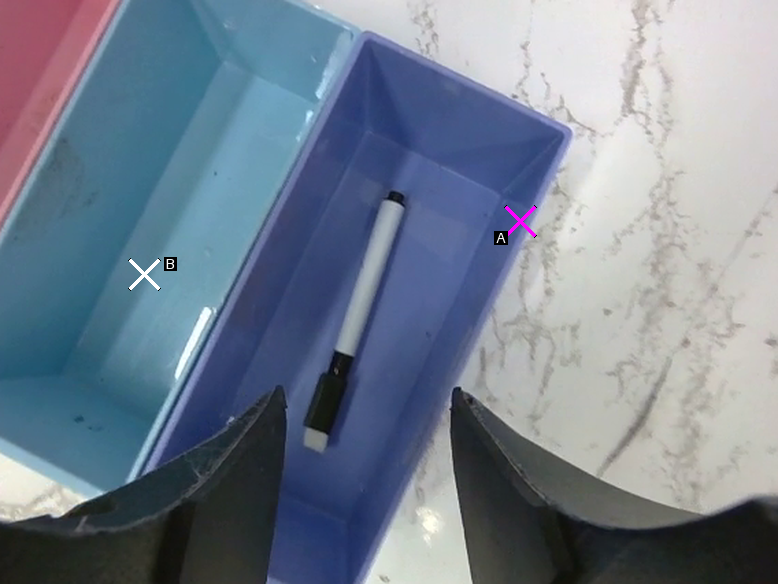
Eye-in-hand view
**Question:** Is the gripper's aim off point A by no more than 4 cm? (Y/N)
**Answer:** N.

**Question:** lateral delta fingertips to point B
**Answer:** Left: 10.0 cm.

